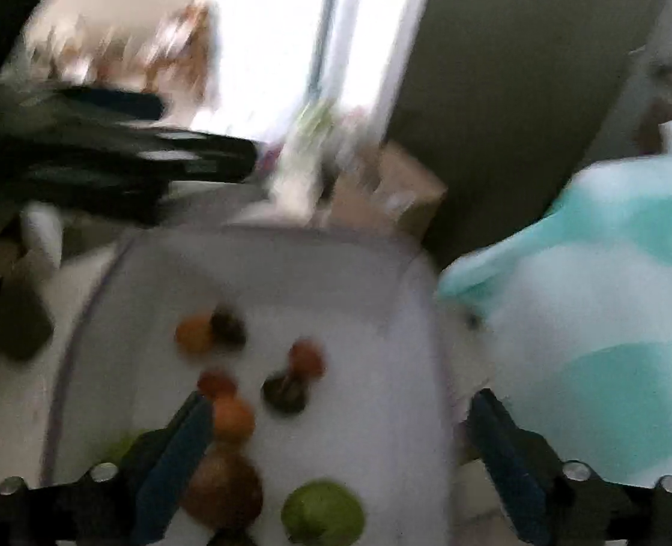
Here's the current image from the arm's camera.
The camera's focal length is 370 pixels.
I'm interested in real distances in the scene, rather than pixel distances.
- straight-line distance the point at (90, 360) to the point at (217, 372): 121 mm.
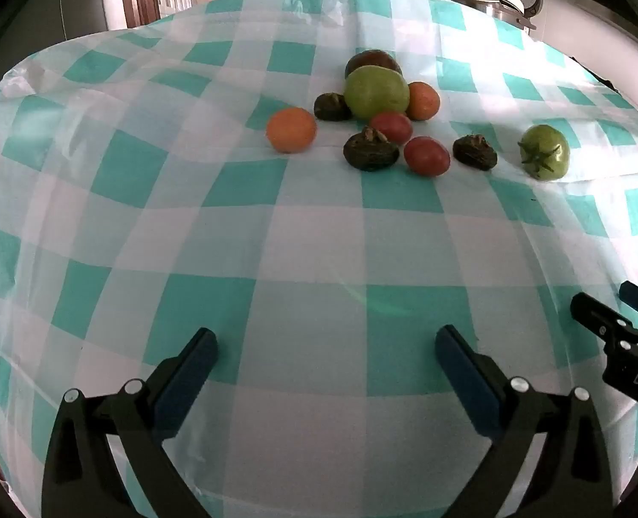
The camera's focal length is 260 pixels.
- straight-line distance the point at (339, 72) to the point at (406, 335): 316 mm.
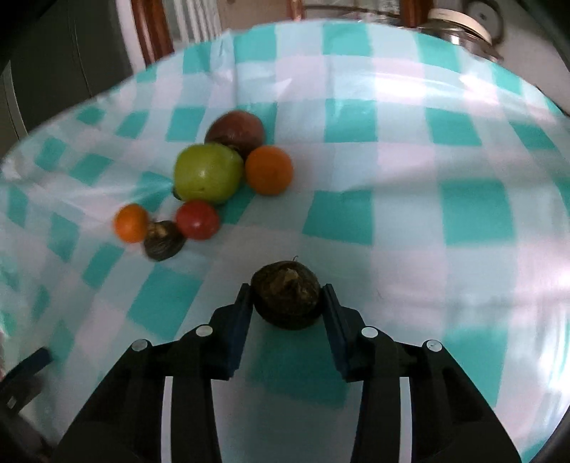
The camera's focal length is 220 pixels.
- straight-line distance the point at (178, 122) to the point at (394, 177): 285 mm.
